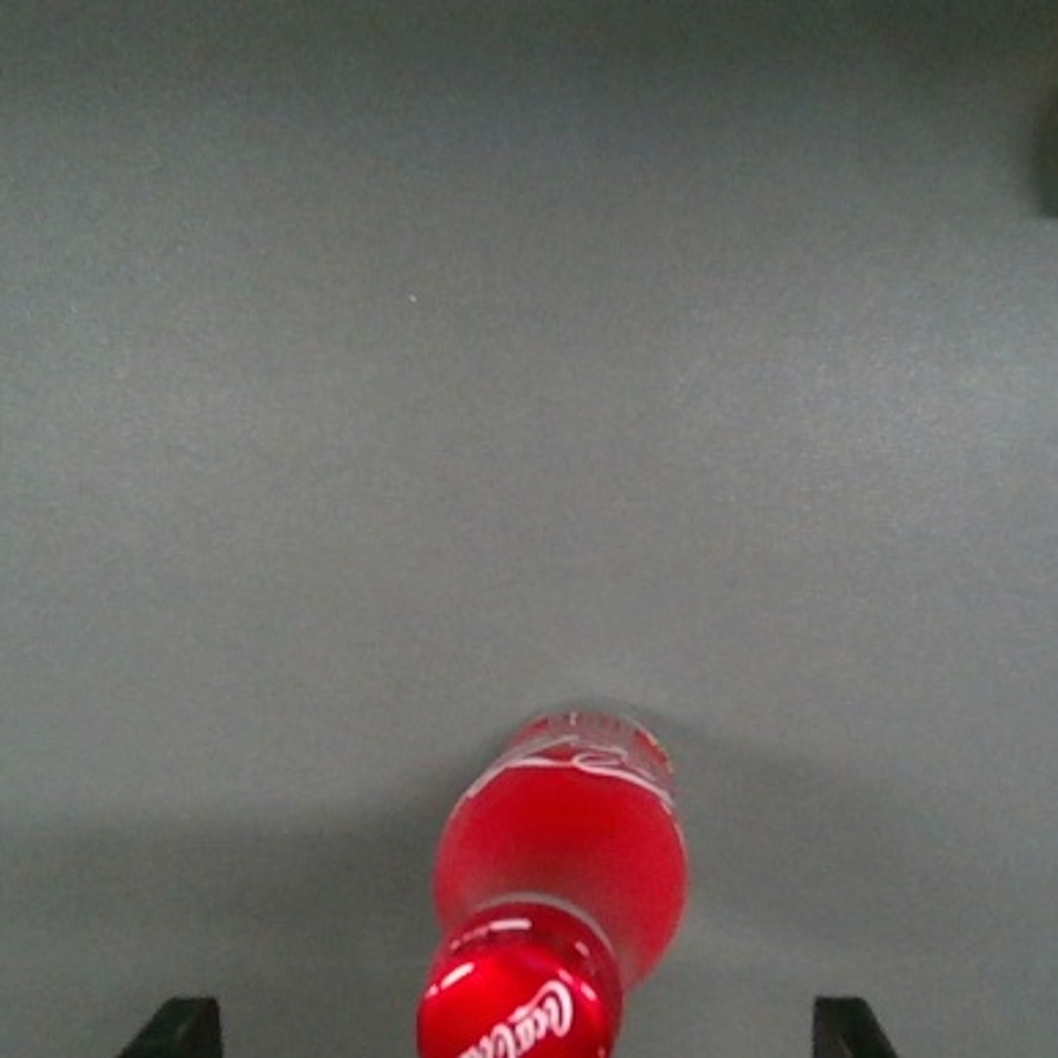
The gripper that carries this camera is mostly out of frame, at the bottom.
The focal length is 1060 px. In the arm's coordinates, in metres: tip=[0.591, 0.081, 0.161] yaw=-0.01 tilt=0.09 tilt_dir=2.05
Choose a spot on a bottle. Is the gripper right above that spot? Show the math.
Bottle: at (563, 856)
Going straight down, the gripper lands at: (505, 1021)
Gap right in the picture: about 0.008 m
Gap up in the picture: about 0.019 m
Picture right, in the arm's axes = (cos(yaw), sin(yaw)) = (cos(-0.01), sin(-0.01)) = (1.000, -0.010)
Picture up, in the arm's axes = (-sin(yaw), cos(yaw)) = (0.010, 1.000)
Move = gap right * picture right + gap up * picture up = 0.008 * (1.000, -0.010) + 0.019 * (0.010, 1.000) = (0.008, 0.019) m
Goal = tip + move = (0.591, 0.081) + (0.008, 0.019) = (0.599, 0.100) m
Distance to move = sqrt(0.008^2 + 0.019^2) = 0.021 m
Lined up (within 0.02 m)? 0.021 >= 0.02, so no
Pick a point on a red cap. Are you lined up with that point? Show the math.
Red cap: at (519, 1007)
Going straight down, the gripper lands at: (505, 1021)
Gap right in the picture: about 0.004 m
Gap up in the picture: about 0.009 m
Picture right, in the arm's axes = (cos(yaw), sin(yaw)) = (cos(-0.01), sin(-0.01)) = (1.000, -0.010)
Picture up, in the arm's axes = (-sin(yaw), cos(yaw)) = (0.010, 1.000)
Move = gap right * picture right + gap up * picture up = 0.004 * (1.000, -0.010) + 0.009 * (0.010, 1.000) = (0.004, 0.009) m
Goal = tip + move = (0.591, 0.081) + (0.004, 0.009) = (0.595, 0.090) m
Distance to move = sqrt(0.004^2 + 0.009^2) = 0.010 m
Lined up (within 0.02 m)? 0.010 < 0.02, so yes
